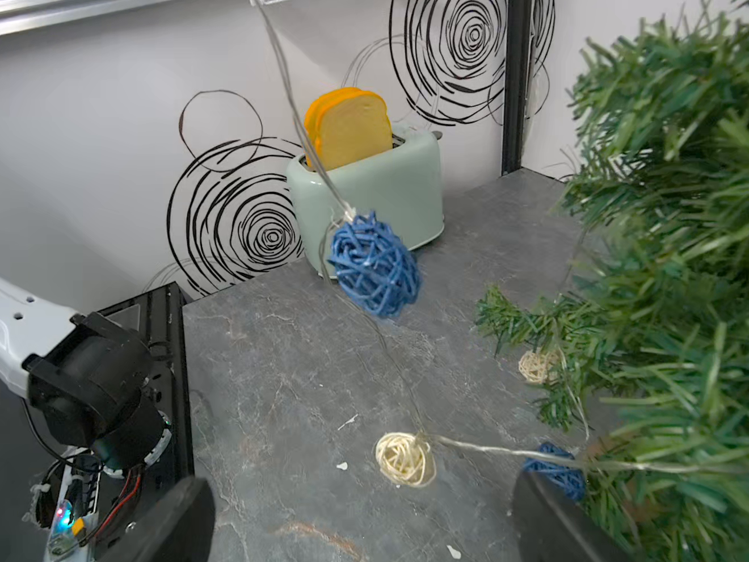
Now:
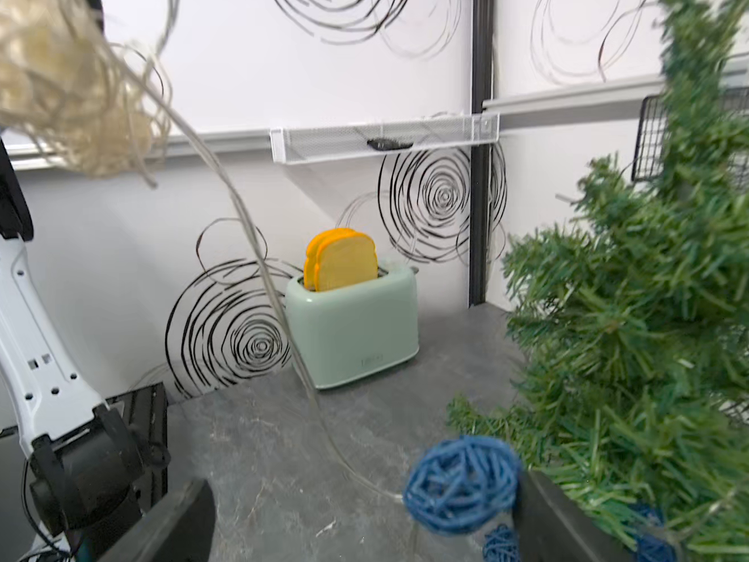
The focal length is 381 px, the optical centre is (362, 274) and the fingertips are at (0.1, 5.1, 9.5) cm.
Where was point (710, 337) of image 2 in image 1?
out of view
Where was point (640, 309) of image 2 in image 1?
out of view
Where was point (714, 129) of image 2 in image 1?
out of view
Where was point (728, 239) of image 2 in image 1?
out of view
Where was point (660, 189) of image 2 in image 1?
out of view
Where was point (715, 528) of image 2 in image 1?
out of view
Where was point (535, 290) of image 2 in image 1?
[631, 133]
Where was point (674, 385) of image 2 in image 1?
out of view
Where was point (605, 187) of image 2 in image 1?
out of view
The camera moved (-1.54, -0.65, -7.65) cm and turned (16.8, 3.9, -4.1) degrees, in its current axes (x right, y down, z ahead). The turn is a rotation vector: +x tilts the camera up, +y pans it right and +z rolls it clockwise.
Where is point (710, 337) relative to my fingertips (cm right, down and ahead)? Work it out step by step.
Match in image 1: out of view, so can't triangulate
Depth by eye ≈ 18.2 cm
Right of the camera ≈ 16.7 cm
Down from the camera ≈ 2.8 cm
From the fingertips = (right, down, depth) − fingertips = (16.7, 2.8, 18.2) − (0.1, 5.1, 9.5) = (16.6, -2.3, 8.7) cm
Would closing now pinch that exact spot? no
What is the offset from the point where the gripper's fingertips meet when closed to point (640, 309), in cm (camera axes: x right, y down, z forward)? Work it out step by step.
Match in image 1: out of view, so can't triangulate
Depth by eye ≈ 18.1 cm
Right of the camera ≈ 13.3 cm
Down from the camera ≈ 1.5 cm
From the fingertips = (right, down, depth) − fingertips = (13.3, 1.5, 18.1) − (0.1, 5.1, 9.5) = (13.2, -3.6, 8.6) cm
Would closing now pinch that exact spot? no
